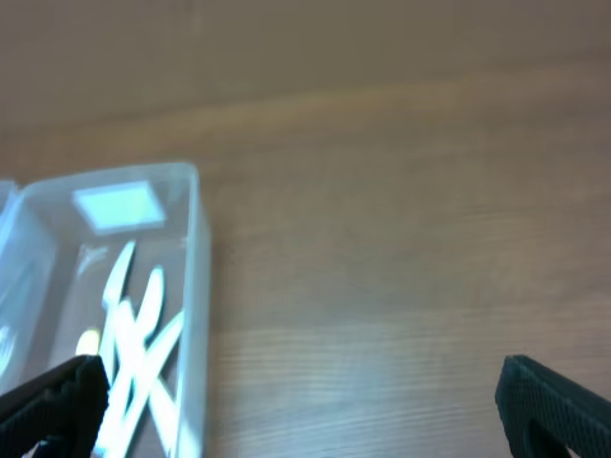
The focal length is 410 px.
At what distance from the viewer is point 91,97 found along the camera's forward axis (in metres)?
0.594

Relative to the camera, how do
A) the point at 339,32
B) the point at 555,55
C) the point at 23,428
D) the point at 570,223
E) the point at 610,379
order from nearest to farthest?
the point at 23,428
the point at 610,379
the point at 570,223
the point at 339,32
the point at 555,55

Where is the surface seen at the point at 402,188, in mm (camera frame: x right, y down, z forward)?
(115, -47, 491)

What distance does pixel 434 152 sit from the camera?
0.521 metres

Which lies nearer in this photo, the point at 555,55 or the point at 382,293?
the point at 382,293

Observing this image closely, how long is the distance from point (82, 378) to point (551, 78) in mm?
676

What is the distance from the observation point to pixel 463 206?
467 mm

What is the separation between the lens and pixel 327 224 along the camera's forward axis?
0.470 m

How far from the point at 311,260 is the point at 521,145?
301 mm

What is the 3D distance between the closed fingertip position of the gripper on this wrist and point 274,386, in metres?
0.297

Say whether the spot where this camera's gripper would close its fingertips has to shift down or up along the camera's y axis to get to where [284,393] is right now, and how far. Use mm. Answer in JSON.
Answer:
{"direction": "down", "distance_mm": 112}

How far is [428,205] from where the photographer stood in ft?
1.548

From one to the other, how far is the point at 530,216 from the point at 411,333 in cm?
19.3

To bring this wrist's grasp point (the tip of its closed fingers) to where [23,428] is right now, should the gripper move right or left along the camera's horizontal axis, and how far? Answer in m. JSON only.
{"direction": "left", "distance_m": 0.045}

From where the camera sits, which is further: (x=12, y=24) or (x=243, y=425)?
(x=12, y=24)

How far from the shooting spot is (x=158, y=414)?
35.5cm

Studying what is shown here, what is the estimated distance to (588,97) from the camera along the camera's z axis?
0.550 m

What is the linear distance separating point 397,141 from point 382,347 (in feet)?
0.903

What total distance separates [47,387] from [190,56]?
56.3 cm

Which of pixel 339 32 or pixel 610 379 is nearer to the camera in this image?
pixel 610 379

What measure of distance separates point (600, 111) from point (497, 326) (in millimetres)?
349

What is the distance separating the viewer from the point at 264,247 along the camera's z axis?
1.511ft

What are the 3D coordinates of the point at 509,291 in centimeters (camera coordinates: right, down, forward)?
(19.7, 6.1, 40.2)

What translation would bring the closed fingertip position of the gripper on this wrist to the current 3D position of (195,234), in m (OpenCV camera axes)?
(-0.095, -0.029, 0.269)

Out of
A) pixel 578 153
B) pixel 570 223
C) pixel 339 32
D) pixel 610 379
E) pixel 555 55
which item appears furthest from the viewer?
pixel 555 55

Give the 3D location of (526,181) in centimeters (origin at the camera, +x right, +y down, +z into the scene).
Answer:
(25.4, -5.5, 47.9)

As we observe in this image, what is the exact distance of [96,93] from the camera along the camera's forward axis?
0.589 meters
